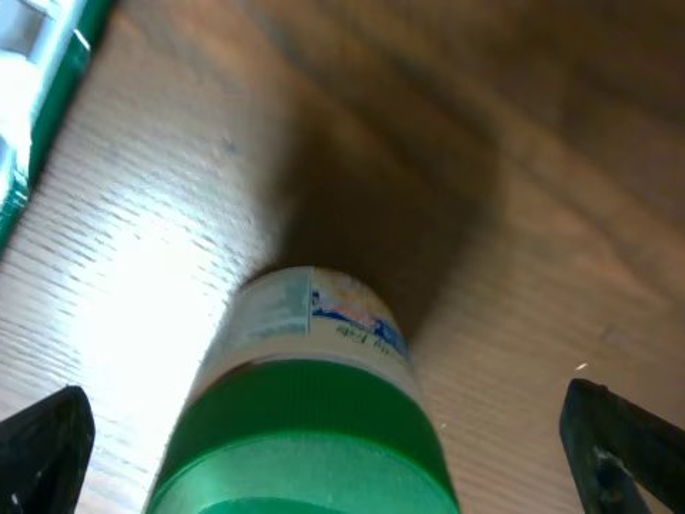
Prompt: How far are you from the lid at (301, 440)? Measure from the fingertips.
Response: ~0.6 inches

